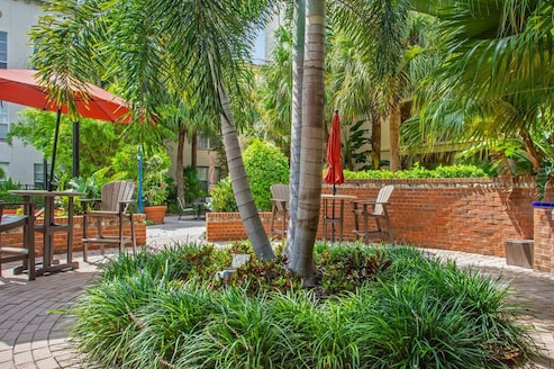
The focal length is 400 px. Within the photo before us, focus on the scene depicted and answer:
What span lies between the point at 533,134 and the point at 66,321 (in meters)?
6.63

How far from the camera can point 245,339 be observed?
2.02 meters

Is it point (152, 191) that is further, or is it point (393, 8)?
point (152, 191)

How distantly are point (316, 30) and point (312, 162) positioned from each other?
3.47 feet

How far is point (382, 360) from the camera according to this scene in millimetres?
1955

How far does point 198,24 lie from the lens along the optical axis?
269 centimetres

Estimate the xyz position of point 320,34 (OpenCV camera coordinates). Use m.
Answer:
(0.36, -1.21, 3.27)

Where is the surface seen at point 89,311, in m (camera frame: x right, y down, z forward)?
(-1.25, 0.85, 2.65)

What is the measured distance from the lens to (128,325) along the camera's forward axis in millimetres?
2448

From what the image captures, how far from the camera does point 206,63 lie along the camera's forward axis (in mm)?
2719

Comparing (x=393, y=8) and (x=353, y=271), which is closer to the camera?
(x=353, y=271)

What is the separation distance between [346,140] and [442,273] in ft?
48.7

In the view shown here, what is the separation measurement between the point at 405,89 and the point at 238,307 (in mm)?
7997

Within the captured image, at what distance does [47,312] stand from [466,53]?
13.9 ft

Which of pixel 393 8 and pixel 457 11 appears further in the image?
pixel 393 8

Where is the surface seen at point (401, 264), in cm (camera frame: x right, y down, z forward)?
(115, 74, 359)

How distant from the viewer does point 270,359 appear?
6.53ft

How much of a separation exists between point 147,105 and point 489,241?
5.85m

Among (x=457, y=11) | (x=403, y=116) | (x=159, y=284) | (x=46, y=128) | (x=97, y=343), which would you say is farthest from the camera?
(x=403, y=116)

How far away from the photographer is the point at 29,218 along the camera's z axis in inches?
182

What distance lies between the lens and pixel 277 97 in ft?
46.7

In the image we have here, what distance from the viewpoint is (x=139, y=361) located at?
2208 mm

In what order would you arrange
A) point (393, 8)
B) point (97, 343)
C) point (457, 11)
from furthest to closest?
1. point (393, 8)
2. point (457, 11)
3. point (97, 343)
